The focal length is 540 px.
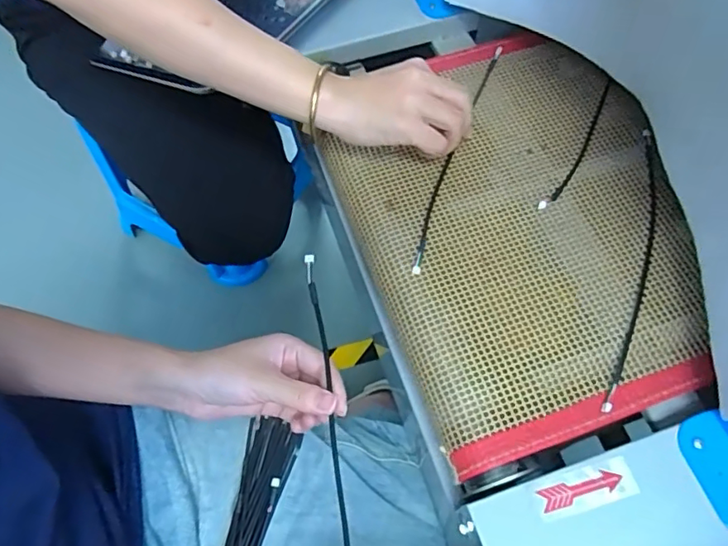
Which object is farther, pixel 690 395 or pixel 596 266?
pixel 596 266

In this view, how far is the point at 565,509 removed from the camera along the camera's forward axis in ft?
1.174

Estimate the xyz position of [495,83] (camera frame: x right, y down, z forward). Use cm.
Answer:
(13.6, -19.5, 55.9)

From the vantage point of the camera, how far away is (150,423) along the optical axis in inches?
17.66

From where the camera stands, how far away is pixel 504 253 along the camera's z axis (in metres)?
0.467

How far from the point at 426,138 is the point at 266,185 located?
0.282 meters

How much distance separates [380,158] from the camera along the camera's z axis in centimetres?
50.8

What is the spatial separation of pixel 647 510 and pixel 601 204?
25.4cm

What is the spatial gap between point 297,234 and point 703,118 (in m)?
0.919

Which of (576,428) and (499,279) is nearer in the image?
(576,428)

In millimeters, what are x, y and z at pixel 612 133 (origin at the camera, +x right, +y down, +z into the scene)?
(239, -134, 520)

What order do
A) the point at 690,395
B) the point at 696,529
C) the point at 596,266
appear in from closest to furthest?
the point at 696,529 → the point at 690,395 → the point at 596,266

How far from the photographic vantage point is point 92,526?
370 millimetres

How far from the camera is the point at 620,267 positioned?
1.504 ft

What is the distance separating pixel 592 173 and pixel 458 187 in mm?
125

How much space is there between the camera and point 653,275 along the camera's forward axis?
0.458m

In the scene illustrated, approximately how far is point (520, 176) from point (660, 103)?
12.3cm

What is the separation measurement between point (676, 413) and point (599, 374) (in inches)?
2.51

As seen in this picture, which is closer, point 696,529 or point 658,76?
point 696,529

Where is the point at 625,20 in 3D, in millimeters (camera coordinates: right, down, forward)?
(200, -194, 416)

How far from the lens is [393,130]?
448mm

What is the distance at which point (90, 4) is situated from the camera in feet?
1.365

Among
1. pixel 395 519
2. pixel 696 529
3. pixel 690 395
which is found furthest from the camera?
pixel 395 519
